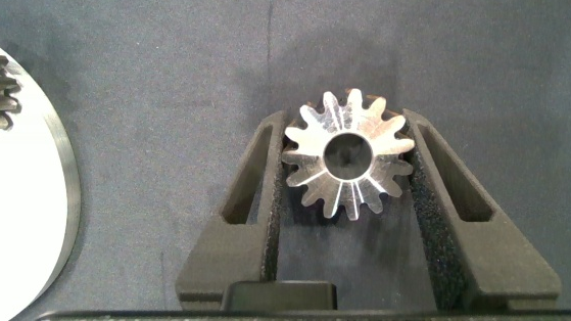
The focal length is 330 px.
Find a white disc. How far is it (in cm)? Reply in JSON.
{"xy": [28, 167], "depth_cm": 12.7}
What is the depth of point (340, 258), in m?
0.135
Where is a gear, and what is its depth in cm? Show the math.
Location: (348, 151)
Edge pixels: (288, 146), (403, 160)
Apparent span = sqrt((403 - 288)^2 + (160 - 146)^2) = 116 px
Real span ≈ 3.7 cm
Distance = focal length * real span / apparent span = 330 * 3.7 / 116 = 10.5 cm
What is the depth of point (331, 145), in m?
0.108
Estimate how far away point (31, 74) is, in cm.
12.8
